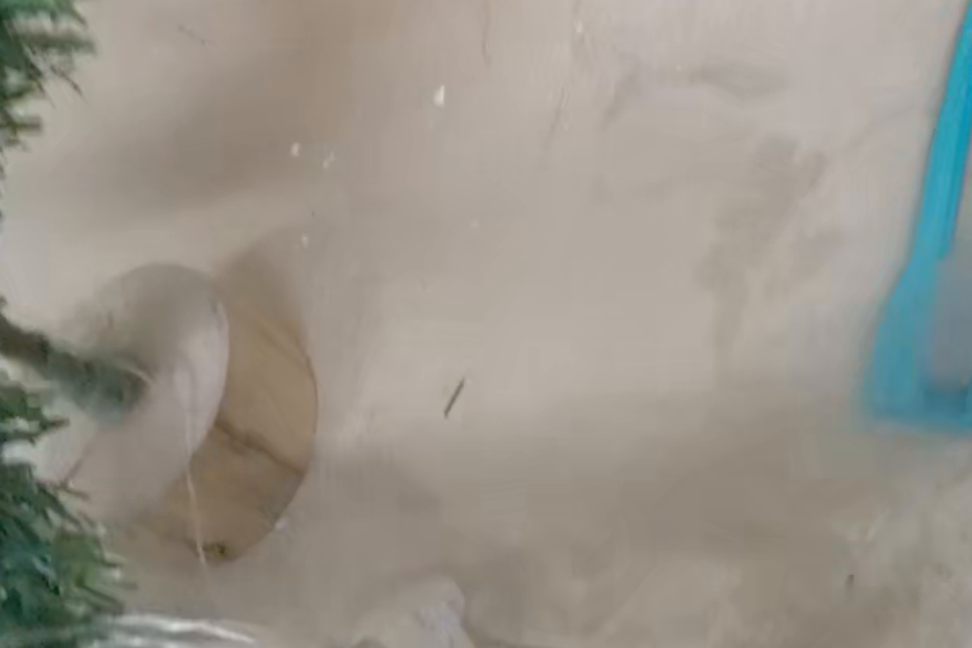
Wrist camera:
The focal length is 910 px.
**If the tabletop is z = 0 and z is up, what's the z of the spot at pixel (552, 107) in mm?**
~0mm

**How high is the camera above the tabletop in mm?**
~262mm

